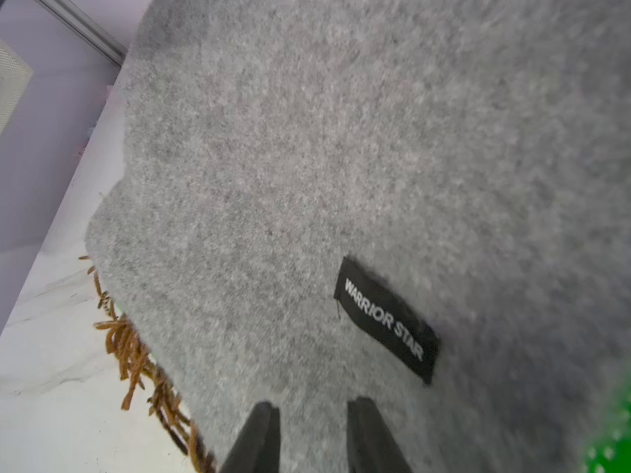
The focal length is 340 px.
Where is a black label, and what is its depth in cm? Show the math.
Pixel: (375, 307)
Endpoints: (337, 277), (435, 359)
Size in the image = √((435 − 337)² + (359 − 277)²) = 128 px
Physical size ≈ 4.6 cm
Distance from the camera = focal length × physical size / size in the image = 340 × 4.6 / 128 = 12.2 cm
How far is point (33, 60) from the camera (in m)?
0.580
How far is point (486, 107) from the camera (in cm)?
10.3
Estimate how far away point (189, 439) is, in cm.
20.3
